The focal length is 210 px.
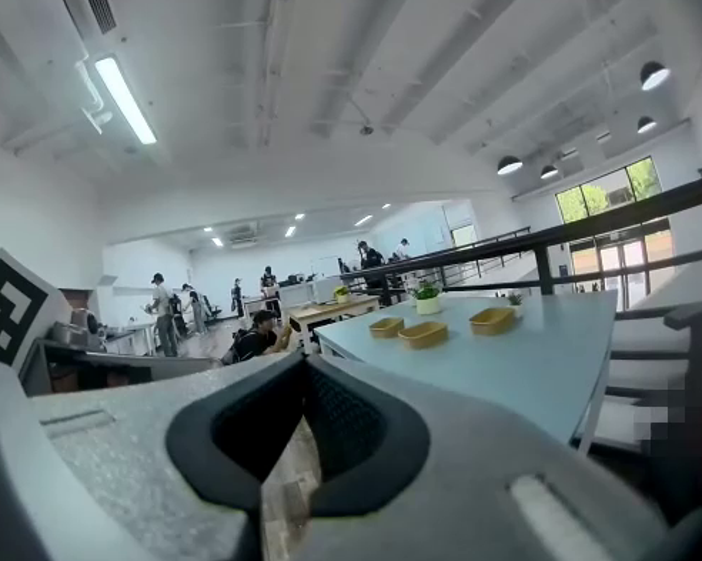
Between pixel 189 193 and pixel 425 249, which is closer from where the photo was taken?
pixel 189 193

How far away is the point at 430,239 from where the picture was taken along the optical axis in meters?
5.924

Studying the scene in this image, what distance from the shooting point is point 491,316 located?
2.646 ft

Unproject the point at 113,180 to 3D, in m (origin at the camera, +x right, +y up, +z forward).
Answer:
(-3.692, 1.451, 1.871)

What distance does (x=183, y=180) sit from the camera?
2434 mm

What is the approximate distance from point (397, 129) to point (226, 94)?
3.522 m

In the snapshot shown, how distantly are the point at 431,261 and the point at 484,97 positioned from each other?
4337 millimetres

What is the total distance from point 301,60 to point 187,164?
7.767ft

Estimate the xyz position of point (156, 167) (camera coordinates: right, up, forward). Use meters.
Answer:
(-3.035, 1.712, 2.222)

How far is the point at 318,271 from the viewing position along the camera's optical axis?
5783 millimetres

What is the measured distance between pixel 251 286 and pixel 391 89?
5.587m

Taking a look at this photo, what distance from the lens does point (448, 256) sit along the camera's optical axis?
146.9 cm

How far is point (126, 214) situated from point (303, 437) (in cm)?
362.8

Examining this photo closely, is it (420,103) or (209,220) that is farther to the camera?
(420,103)

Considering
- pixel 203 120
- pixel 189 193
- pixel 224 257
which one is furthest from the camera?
pixel 224 257

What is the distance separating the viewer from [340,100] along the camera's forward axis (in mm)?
2760

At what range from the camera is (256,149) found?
3012mm

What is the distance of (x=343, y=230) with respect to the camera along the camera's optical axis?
5892 millimetres

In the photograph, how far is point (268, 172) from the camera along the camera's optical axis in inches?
121.06

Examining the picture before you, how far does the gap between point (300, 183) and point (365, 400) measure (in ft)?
12.236

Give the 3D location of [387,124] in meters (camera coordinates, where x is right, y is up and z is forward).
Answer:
(0.865, 3.103, 3.732)

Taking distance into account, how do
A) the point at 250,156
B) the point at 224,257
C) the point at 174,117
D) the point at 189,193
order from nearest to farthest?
the point at 174,117 < the point at 189,193 < the point at 250,156 < the point at 224,257
